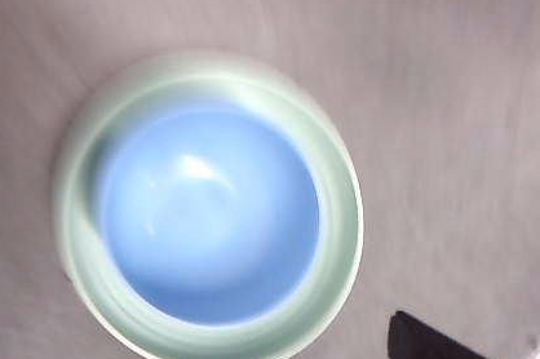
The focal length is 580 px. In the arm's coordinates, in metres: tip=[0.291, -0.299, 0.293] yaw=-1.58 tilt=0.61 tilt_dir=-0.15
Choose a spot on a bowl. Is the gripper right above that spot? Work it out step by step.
Bowl: pixel (204, 212)
Spot straight below the gripper: (151, 333)
Offset right in the picture ≈ 0.035 m
Offset up in the picture ≈ 0.079 m
Picture right, in the arm's axes = (cos(yaw), sin(yaw)) = (cos(-1.58), sin(-1.58)) = (-0.009, -1.000)
Picture up, in the arm's axes = (-sin(yaw), cos(yaw)) = (1.000, -0.009)
Move = offset right × picture right + offset up × picture up = 0.035 × (-0.009, -1.000) + 0.079 × (1.000, -0.009) = (0.079, -0.036) m
Target = tip + move = (0.291, -0.299) + (0.079, -0.036) = (0.370, -0.335) m
Length of the move = √(0.079² + (-0.036)²) = 0.087 m
Lined up (within 0.02 m)? 0.087 ≥ 0.02, so no
